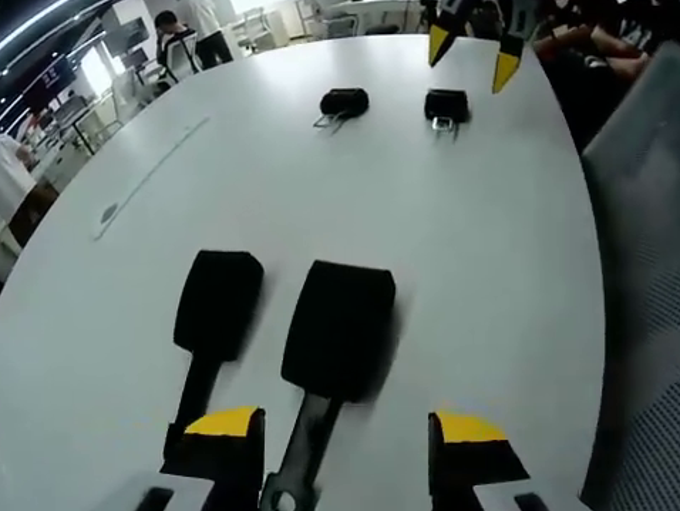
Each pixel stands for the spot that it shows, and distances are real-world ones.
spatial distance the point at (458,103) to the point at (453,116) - 1.7 cm
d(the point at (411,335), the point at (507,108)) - 31.0 cm
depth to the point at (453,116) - 29.0 cm
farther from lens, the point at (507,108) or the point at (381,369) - the point at (507,108)
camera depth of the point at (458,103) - 28.4 cm
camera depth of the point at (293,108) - 39.2 cm
